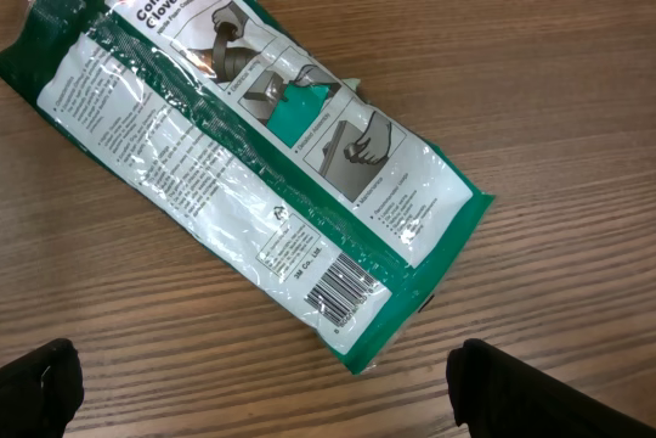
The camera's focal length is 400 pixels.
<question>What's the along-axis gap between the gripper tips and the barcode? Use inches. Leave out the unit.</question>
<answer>4.7</answer>
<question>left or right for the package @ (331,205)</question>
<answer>right</answer>
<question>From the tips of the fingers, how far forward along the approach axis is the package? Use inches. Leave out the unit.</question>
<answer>5.3</answer>
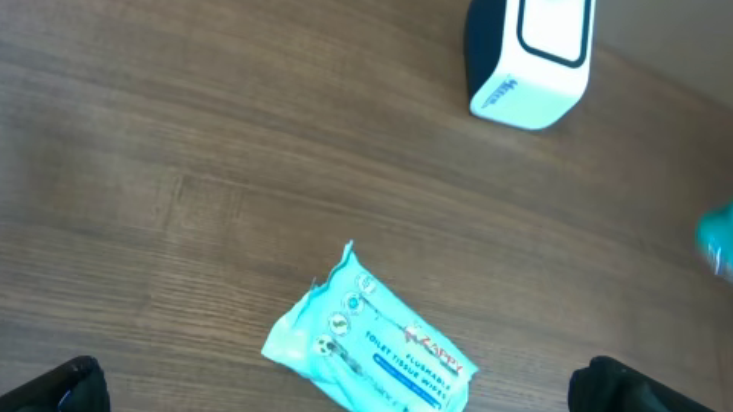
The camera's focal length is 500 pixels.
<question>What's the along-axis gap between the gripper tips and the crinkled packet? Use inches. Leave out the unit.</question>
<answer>5.8</answer>
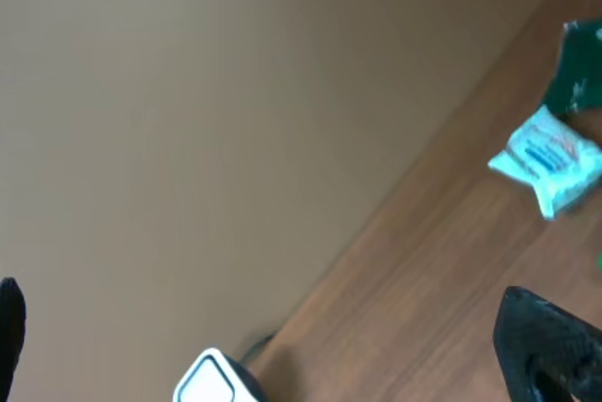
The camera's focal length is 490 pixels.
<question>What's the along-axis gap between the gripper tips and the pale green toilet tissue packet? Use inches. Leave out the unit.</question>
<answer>13.0</answer>
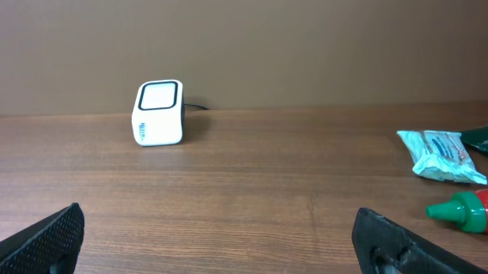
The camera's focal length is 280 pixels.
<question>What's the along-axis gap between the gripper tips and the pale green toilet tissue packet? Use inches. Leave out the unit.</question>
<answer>9.3</answer>
